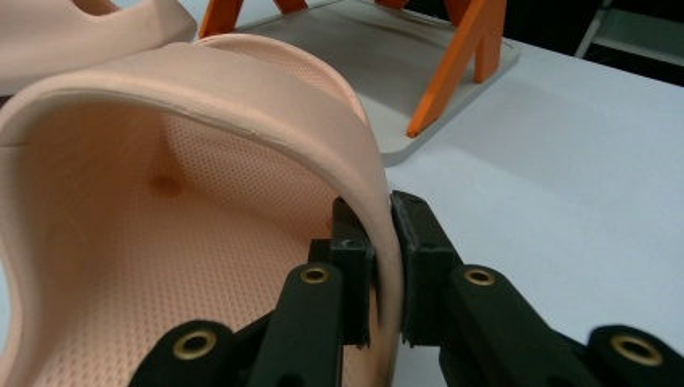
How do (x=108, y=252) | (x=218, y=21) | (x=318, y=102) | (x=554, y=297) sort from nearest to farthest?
(x=318, y=102), (x=108, y=252), (x=554, y=297), (x=218, y=21)

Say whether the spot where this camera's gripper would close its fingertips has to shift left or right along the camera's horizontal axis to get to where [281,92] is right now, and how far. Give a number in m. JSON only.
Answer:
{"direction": "left", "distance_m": 0.024}

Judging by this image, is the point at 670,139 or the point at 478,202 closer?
the point at 478,202

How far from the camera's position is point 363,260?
2.96 inches

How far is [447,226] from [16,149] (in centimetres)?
17.8

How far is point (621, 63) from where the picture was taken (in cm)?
177.3

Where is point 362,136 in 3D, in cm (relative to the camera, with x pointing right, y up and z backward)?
(0.6, 1.7, -10.6)

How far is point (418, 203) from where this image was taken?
0.097 meters

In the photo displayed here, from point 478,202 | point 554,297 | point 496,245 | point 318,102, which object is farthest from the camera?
point 478,202

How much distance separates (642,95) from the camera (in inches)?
12.67

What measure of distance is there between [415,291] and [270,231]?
106 mm

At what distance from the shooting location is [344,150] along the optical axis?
0.273ft

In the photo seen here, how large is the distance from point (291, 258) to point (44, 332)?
0.089 m

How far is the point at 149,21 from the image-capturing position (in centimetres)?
23.3

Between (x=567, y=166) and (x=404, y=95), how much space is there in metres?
0.127

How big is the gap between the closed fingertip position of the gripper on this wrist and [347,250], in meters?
0.039

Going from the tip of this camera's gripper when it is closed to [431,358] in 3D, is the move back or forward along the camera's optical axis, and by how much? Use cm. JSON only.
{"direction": "forward", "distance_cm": 3.0}

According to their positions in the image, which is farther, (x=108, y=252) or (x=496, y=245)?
(x=496, y=245)

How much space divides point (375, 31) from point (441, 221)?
264 millimetres

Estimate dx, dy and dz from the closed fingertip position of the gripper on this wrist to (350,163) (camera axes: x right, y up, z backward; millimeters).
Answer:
(-7, 13, 31)

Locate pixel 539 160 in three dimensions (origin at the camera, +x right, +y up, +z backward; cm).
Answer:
(13.7, 2.3, -24.2)

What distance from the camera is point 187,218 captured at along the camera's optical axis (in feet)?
0.535

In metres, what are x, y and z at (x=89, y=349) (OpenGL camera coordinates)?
(-0.077, -0.048, -0.106)

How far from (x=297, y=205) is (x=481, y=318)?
0.392ft

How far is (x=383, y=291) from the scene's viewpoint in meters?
0.082

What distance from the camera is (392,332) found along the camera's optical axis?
83 millimetres

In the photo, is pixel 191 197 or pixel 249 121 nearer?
pixel 249 121
